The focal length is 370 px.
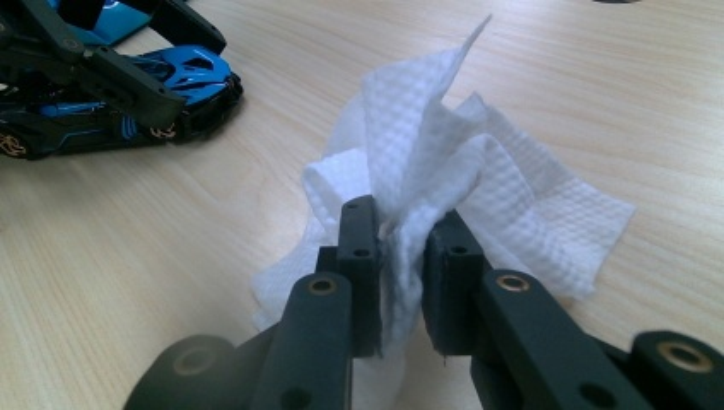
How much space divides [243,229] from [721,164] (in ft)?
0.656

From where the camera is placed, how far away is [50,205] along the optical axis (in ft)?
0.615

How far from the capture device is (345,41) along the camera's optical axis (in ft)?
0.822

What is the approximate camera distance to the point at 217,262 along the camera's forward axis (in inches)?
6.02

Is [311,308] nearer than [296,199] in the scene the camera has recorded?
Yes

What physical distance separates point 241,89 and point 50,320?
0.143 m

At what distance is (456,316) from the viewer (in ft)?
0.250

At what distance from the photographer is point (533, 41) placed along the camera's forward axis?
222 mm

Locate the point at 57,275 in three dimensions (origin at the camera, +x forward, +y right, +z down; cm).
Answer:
(15.9, -13.2, 3.1)

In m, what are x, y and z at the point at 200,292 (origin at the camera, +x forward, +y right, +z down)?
(0.145, -0.063, 0.035)

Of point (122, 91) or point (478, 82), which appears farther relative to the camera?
point (478, 82)

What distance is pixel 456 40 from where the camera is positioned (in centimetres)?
23.4

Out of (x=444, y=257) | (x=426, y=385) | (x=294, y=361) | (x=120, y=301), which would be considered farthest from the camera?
(x=120, y=301)

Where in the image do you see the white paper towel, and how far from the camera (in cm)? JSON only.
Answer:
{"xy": [444, 171], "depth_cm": 10.1}

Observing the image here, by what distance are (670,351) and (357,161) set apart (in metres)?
0.097

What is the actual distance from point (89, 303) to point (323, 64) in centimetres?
17.9

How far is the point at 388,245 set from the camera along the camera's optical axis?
0.092 meters

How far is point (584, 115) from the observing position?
0.178m
